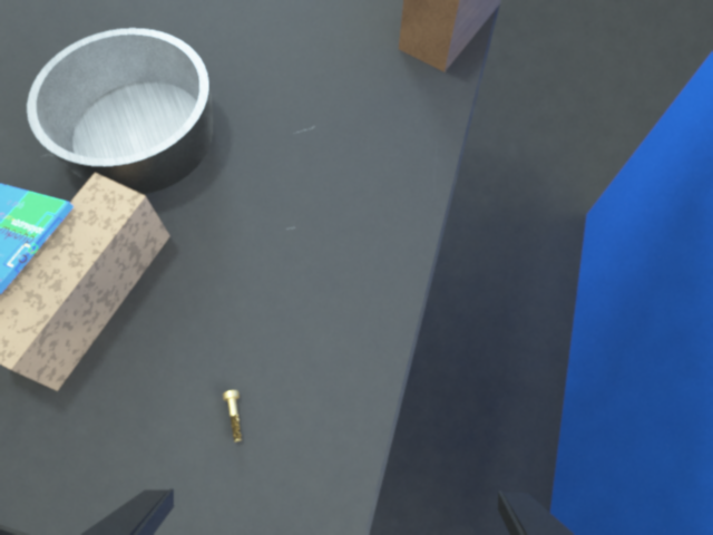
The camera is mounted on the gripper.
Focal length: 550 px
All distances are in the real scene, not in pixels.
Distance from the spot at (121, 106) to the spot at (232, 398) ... 8.0 inches
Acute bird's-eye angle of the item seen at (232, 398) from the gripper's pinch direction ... 76°
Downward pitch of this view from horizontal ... 65°
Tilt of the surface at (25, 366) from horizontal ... 90°
